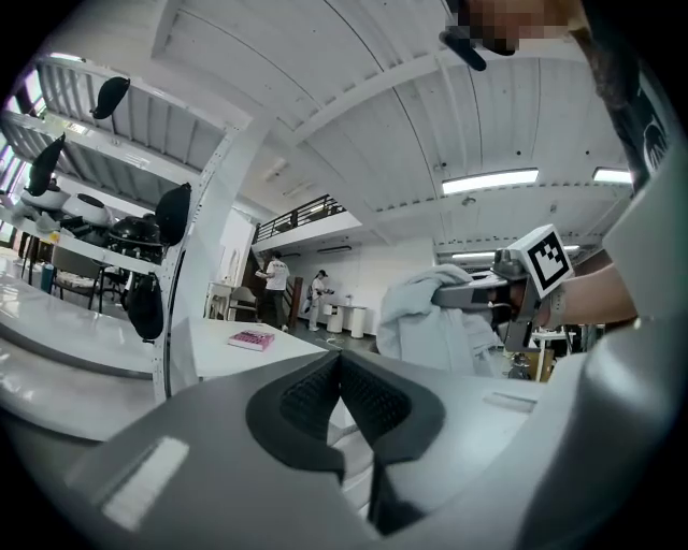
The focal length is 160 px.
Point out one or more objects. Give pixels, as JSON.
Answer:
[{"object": "garment", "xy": [425, 329]}]

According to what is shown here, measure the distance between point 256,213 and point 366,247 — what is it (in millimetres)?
5144

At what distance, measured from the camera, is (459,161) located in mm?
1594

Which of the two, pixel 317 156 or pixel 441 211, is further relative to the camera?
pixel 441 211

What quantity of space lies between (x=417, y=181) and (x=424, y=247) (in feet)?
6.077

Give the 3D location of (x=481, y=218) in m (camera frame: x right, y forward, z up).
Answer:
(2.838, 2.597, 1.094)

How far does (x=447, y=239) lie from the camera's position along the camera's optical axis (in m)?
3.696

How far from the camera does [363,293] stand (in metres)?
4.180

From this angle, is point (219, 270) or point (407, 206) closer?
point (407, 206)

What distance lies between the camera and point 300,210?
537.9 centimetres

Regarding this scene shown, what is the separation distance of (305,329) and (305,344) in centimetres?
317.6

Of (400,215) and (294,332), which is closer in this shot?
(400,215)

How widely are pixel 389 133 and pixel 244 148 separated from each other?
1.547 m

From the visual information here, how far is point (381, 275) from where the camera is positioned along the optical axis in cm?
403.2

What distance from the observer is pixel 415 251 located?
12.092ft

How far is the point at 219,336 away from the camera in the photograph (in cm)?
67.3

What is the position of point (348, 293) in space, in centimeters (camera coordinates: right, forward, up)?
(22.1, 442.9, -58.8)

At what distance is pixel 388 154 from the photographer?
1.777 m
